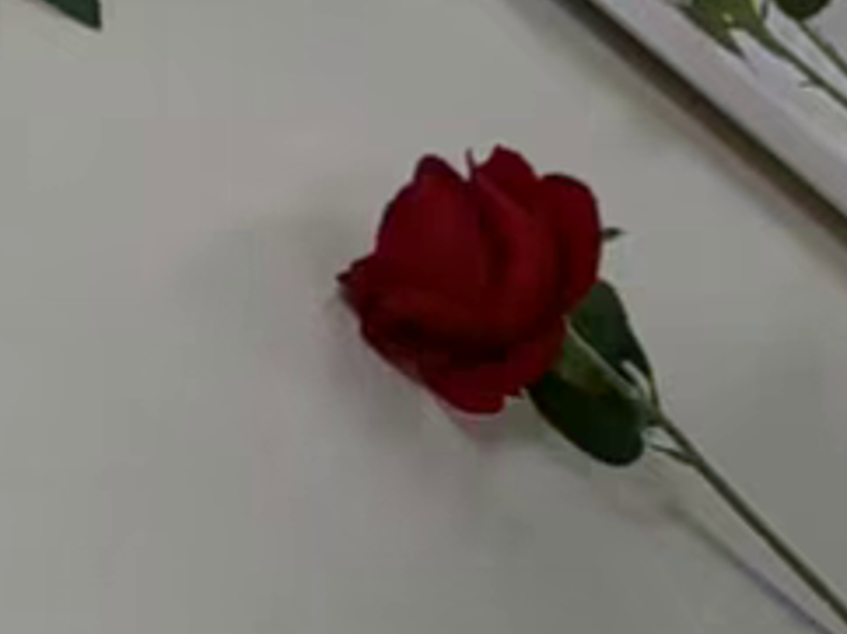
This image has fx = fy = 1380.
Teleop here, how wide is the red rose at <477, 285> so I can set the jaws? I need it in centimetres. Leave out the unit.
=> 6.9
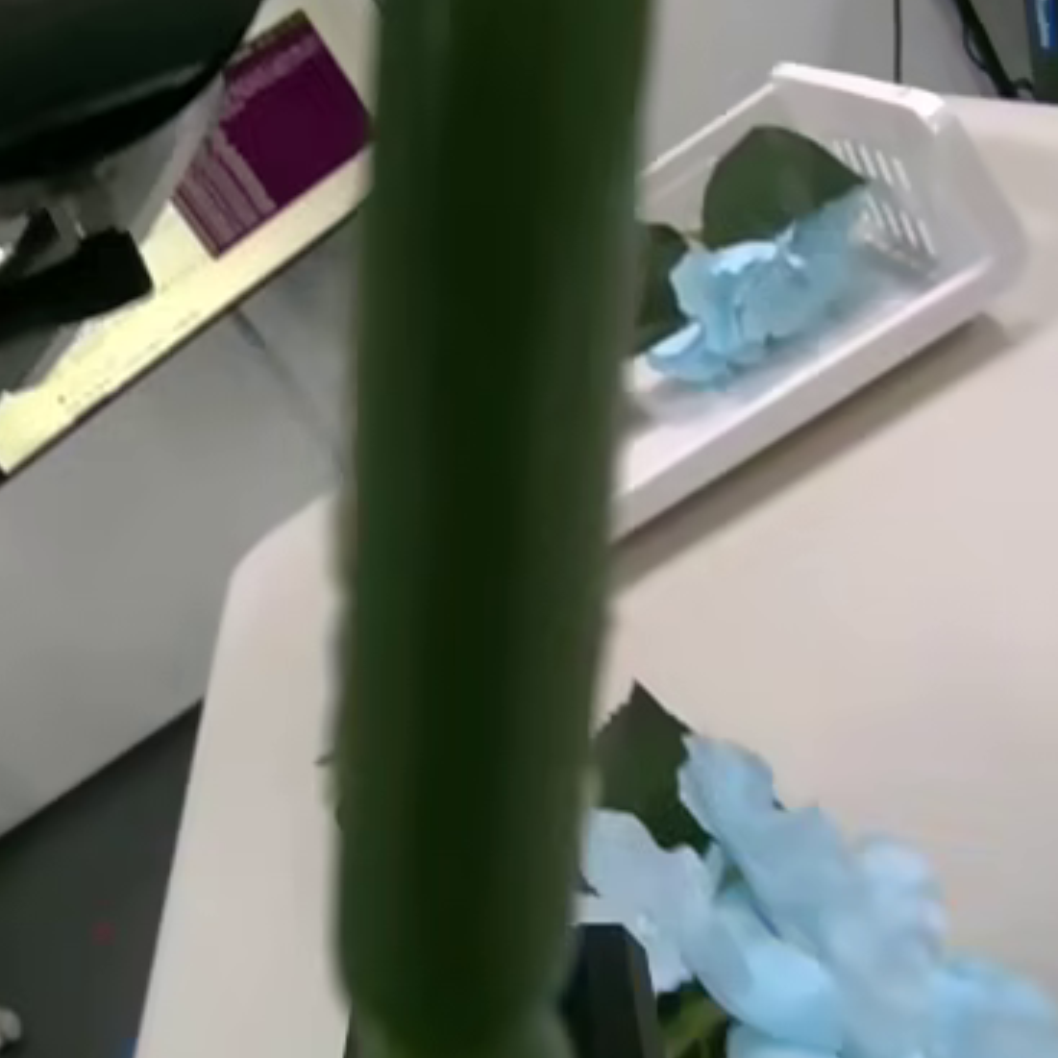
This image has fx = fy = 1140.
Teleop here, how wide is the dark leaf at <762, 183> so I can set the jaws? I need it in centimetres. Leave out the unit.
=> 7.9
